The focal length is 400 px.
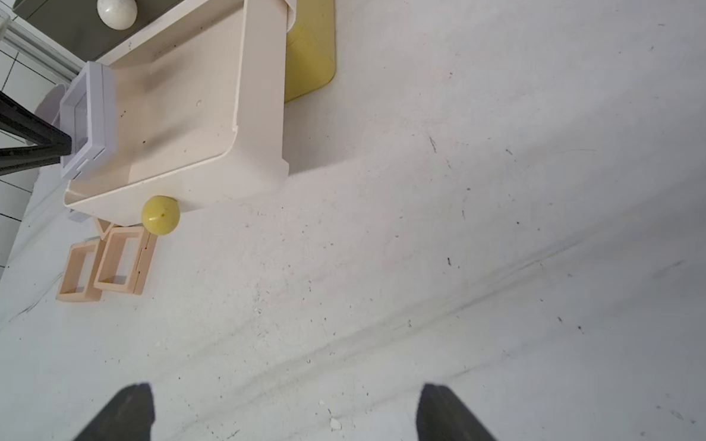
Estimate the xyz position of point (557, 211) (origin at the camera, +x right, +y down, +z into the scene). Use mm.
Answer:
(122, -7, 272)

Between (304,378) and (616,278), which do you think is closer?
(616,278)

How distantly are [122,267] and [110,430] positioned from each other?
44.2cm

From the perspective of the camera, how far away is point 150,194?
0.279 m

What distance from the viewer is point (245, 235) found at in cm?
37.7

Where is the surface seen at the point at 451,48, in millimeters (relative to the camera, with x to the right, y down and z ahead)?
(80, -135, 341)

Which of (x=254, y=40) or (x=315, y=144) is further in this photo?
(x=315, y=144)

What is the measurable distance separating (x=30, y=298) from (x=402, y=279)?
54.8cm

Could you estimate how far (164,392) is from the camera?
1.180 ft

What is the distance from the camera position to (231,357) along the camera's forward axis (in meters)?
0.341

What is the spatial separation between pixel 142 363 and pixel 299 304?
7.42 inches

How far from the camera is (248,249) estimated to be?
1.210 feet

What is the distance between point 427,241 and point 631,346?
0.384ft

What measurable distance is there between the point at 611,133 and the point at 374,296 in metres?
0.178

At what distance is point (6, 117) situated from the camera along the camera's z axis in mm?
244

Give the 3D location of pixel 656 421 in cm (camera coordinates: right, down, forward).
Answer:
(14.0, 8.7, 22.8)

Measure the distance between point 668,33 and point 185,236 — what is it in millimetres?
421

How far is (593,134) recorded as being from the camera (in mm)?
276

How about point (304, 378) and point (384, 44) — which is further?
point (384, 44)

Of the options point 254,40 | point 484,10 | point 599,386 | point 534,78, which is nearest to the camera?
point 599,386

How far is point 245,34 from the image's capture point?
10.24 inches

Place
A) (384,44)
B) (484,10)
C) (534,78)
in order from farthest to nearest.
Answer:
(384,44) → (484,10) → (534,78)

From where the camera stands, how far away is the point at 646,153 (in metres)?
0.262
